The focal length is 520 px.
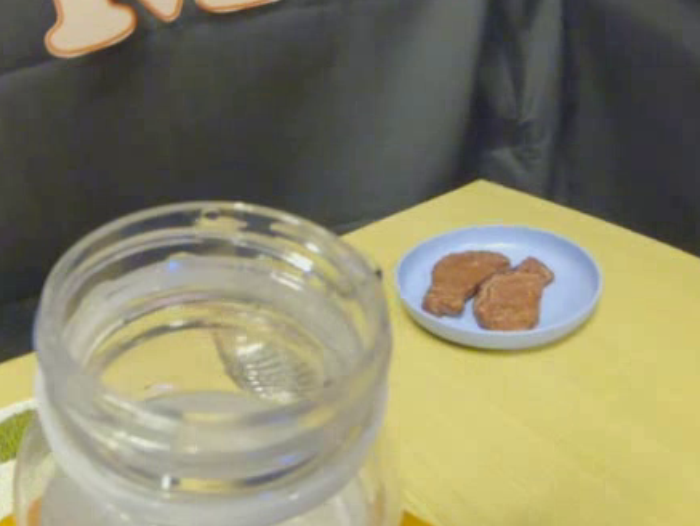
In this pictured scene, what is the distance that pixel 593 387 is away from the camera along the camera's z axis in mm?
392

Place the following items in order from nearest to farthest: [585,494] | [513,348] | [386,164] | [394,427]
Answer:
[585,494]
[394,427]
[513,348]
[386,164]

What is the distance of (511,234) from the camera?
0.57 metres

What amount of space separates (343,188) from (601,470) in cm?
57.1

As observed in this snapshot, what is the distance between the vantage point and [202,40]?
0.59m

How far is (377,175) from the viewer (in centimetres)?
79.1

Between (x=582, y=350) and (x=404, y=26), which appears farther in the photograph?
(x=404, y=26)

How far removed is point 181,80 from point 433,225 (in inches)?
14.89

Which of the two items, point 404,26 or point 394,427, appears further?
point 404,26

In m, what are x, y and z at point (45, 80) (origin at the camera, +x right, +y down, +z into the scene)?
(-0.337, -0.251, 0.501)

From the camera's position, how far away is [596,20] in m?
0.96

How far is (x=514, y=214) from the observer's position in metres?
0.70

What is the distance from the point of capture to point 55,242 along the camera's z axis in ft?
1.88

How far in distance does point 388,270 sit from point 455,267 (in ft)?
0.26

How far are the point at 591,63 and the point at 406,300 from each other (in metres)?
0.93

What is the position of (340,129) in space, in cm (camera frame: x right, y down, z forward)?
(-0.7, -21.8, 73.3)

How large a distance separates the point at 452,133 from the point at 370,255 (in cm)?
36.3

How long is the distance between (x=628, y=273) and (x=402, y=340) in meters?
0.30

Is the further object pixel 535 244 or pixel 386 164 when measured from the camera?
pixel 386 164

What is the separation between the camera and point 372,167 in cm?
78.2

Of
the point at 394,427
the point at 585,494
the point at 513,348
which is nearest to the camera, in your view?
the point at 585,494

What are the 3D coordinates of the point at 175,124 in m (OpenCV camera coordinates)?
(-0.209, -0.201, 0.607)

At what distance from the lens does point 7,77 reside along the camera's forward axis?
0.47 metres
